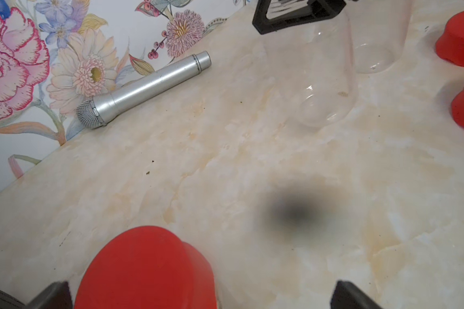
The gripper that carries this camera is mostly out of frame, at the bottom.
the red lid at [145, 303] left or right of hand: Left.
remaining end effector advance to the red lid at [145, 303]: 21 mm.
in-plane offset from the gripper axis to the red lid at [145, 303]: Left by 27 mm, down by 34 mm.
